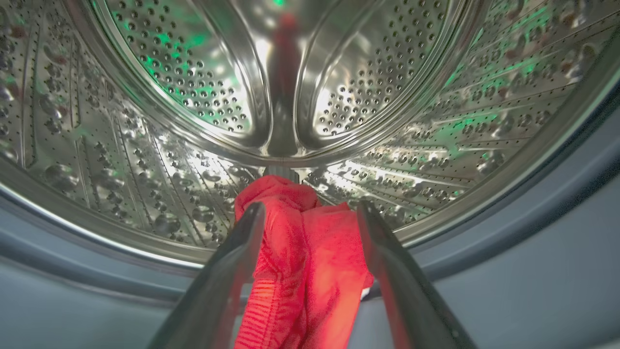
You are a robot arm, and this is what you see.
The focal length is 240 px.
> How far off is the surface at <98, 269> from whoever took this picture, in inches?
5.0 in
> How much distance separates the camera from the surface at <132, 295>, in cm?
13.2 cm
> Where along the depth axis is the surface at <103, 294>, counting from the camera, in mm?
124 mm
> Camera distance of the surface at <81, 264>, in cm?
12.1 cm
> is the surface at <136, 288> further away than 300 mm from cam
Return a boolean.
false
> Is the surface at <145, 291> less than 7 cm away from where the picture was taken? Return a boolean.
false
